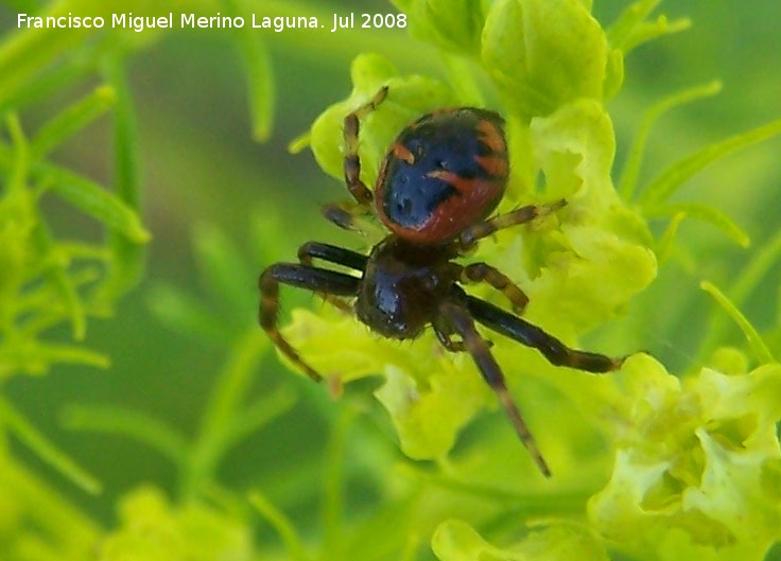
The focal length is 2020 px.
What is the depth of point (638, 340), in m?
0.066
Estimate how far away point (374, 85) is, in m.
0.051
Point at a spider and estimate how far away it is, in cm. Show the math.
Position in the image: (427, 246)
Opposite edges: (353, 112), (548, 475)
Apparent size = √((548 − 353)² + (475 − 112)²) = 412 px
Actual size ≈ 1.2 cm
Distance = focal length × actual size ÷ apparent size = 2020 × 1.2 ÷ 412 = 5.9 cm
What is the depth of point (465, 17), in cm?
5.0
